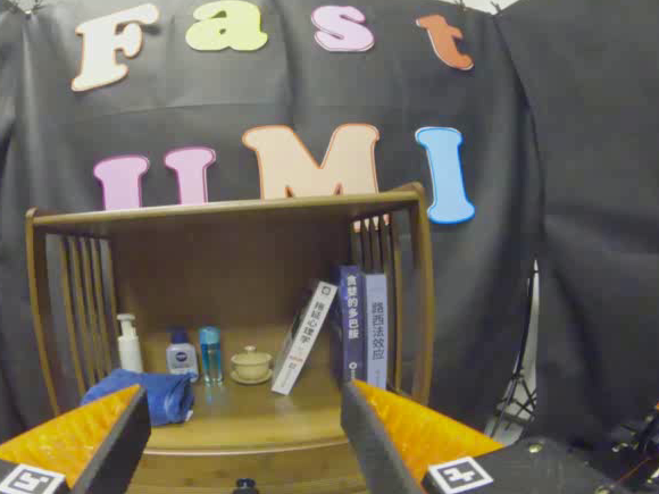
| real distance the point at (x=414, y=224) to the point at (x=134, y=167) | 669mm |
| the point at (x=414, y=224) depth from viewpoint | 530mm |
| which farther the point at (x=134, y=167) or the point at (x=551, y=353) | the point at (x=551, y=353) |
